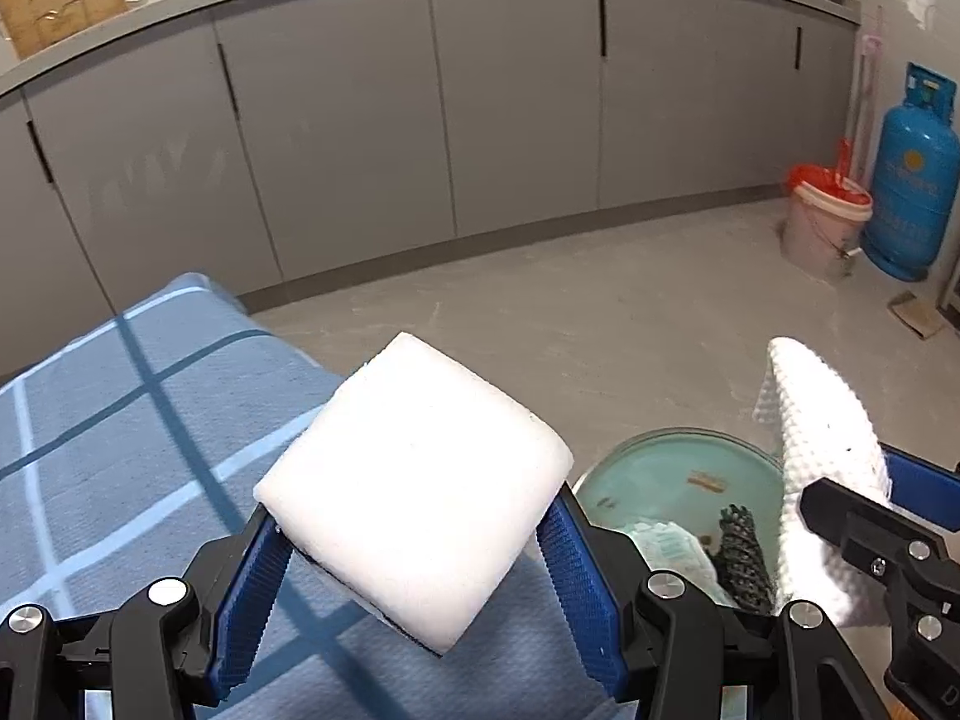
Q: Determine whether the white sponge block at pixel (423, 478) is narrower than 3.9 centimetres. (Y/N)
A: N
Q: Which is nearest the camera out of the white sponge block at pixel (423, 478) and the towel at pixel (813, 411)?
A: the white sponge block
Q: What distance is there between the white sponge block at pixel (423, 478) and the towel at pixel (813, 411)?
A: 12.8 centimetres
